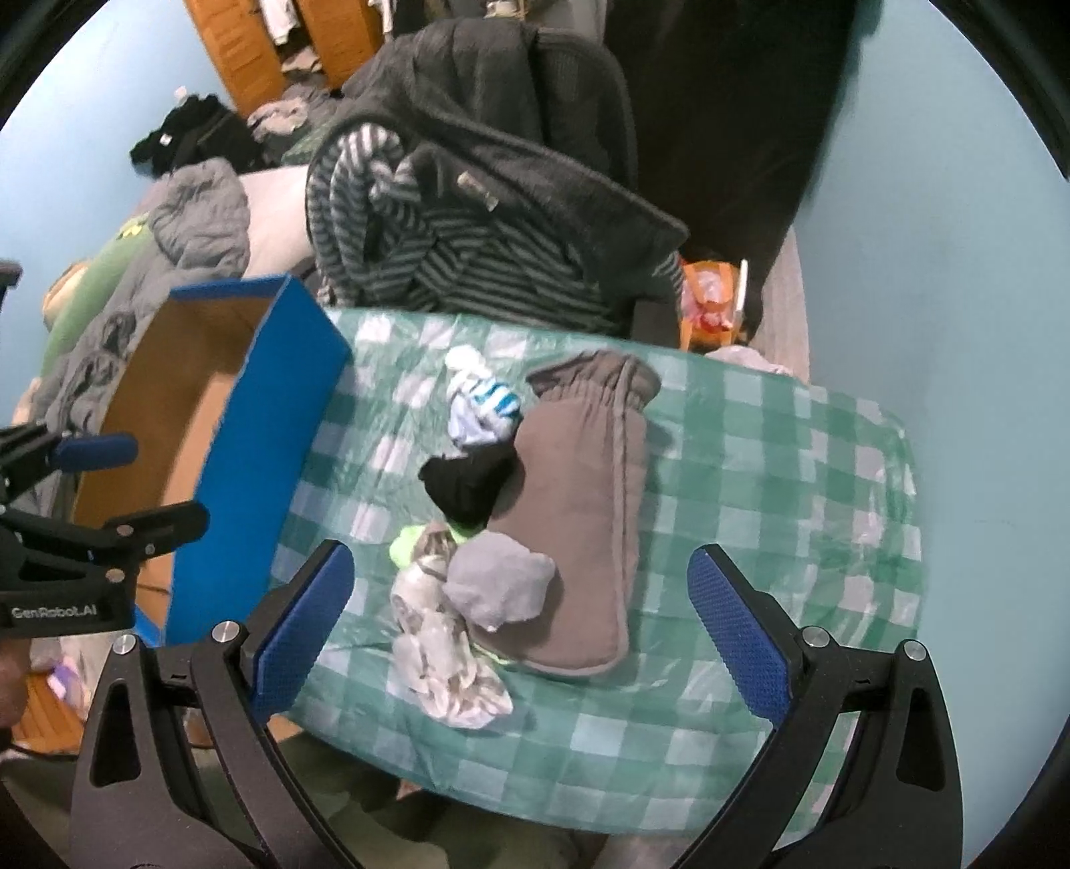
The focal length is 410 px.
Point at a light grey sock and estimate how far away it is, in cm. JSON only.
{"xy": [495, 580], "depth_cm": 21.1}
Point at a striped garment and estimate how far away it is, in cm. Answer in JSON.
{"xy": [388, 249], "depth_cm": 54.4}
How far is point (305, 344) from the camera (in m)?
0.309
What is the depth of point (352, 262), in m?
0.513
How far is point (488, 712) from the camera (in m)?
0.214
